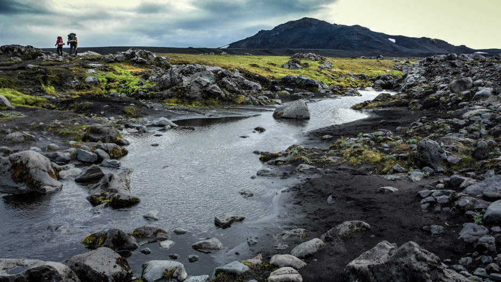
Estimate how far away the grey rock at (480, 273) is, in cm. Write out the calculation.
Edges: (473, 272), (488, 275)
Real size ≈ 25.3 cm
Size in pixels = √((488 - 473)² + (275 - 272)²) = 15 px
Focal length ≈ 300 px
Depth = focal length × real size / size in pixels = 300 × 25.3 / 15 = 506.0 cm
